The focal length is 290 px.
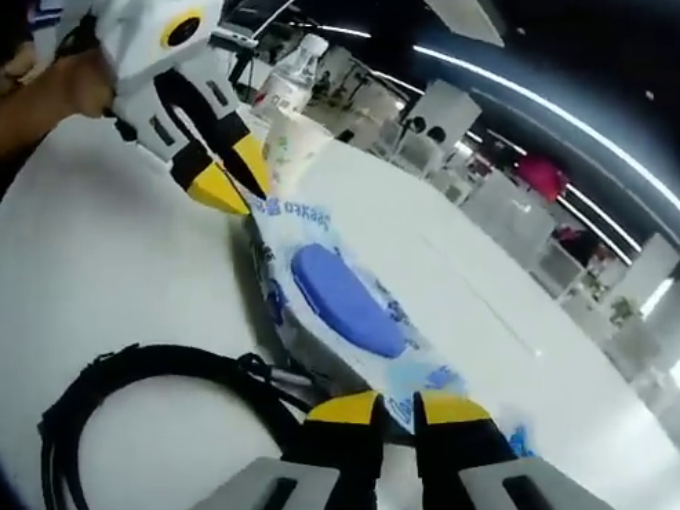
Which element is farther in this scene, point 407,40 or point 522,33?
point 407,40

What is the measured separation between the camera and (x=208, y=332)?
0.15 meters

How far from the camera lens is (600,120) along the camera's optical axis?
7.380 feet

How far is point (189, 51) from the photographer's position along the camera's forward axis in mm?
154

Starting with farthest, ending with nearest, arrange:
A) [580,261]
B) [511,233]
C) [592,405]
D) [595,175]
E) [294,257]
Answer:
[595,175], [580,261], [511,233], [592,405], [294,257]

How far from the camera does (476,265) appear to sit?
0.54 m

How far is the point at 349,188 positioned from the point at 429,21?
4.43 m

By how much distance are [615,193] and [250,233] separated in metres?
5.77

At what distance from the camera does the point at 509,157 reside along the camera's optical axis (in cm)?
303.1

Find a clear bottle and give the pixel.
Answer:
[291, 72]

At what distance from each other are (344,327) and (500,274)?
551 millimetres

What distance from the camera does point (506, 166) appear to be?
3030 millimetres

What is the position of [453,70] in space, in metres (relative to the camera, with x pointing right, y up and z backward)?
(1.788, 3.229, -4.069)

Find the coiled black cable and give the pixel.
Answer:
(133,410)

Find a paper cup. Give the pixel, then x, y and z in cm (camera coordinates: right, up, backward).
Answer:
(291, 148), at (-5.2, 10.7, -28.2)

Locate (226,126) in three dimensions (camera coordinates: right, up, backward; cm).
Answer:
(-8.4, 9.0, -18.3)

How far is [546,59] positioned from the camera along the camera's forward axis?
216.9cm

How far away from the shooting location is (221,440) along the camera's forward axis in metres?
0.11

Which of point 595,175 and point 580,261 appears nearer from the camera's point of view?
point 580,261

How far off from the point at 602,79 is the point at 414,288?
3386mm
